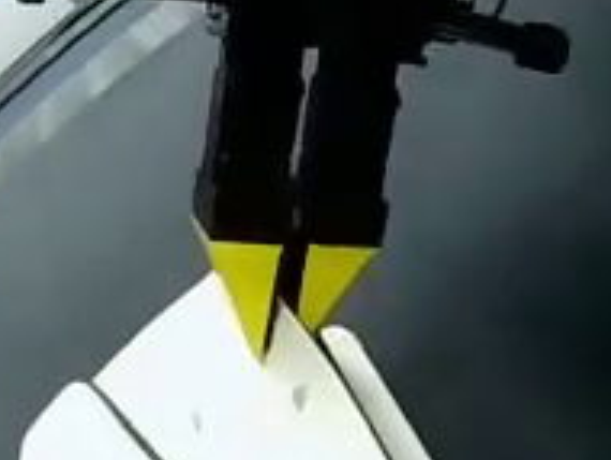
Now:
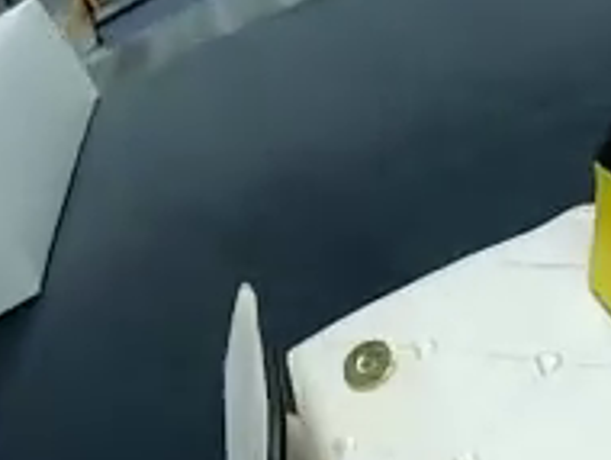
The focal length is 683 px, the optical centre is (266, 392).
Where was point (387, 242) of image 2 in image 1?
hidden
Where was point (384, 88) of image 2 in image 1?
[164, 159]
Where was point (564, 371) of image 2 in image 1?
[217, 424]
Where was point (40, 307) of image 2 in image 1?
out of view
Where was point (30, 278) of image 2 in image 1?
out of view
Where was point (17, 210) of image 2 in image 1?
out of view
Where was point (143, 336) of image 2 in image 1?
out of view
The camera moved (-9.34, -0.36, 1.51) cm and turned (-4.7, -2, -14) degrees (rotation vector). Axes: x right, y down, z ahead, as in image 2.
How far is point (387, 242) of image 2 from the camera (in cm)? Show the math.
Match in image 1: hidden, so can't triangulate
Depth by eye ≈ 33.9 cm
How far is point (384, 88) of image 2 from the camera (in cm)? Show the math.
Match in image 1: (164, 159)
Lens distortion: too large to triangulate
Depth by eye ≈ 44.4 cm
